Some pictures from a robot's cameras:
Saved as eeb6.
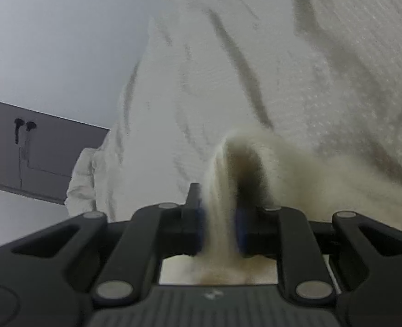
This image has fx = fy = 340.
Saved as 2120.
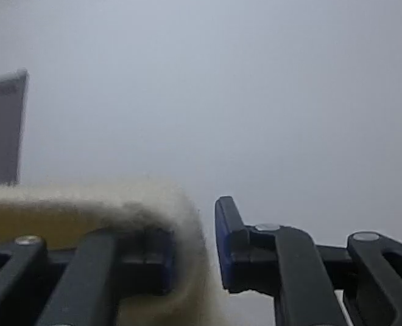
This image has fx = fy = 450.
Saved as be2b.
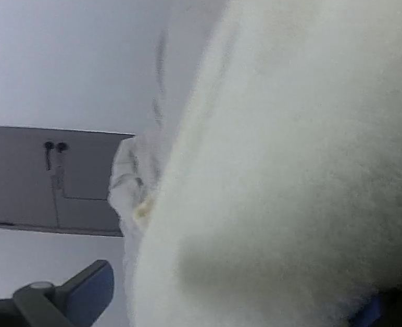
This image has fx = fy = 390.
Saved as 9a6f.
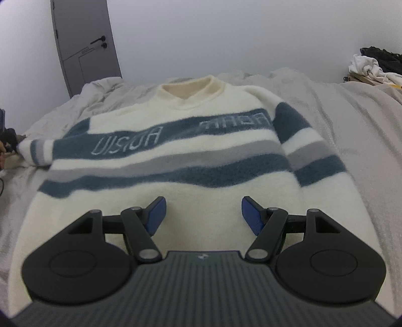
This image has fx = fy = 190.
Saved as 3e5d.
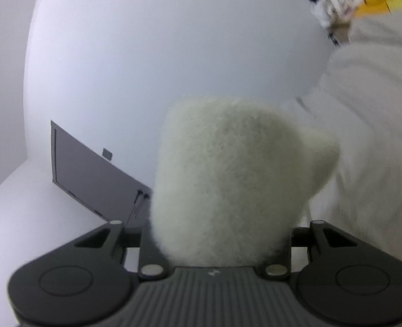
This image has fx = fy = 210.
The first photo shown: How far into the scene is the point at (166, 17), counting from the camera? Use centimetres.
approximately 50.4cm

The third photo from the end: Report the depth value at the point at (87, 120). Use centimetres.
approximately 169.2cm

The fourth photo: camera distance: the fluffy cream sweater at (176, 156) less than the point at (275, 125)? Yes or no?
yes

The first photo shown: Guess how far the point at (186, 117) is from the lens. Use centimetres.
approximately 35.0cm

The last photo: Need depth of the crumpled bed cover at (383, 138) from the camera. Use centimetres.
approximately 20.6cm

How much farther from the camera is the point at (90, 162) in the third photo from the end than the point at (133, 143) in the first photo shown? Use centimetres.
135.3cm

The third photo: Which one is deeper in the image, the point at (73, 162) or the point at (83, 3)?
the point at (73, 162)

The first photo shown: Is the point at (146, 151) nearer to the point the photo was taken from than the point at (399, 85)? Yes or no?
no

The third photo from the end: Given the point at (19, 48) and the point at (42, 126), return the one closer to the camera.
the point at (19, 48)

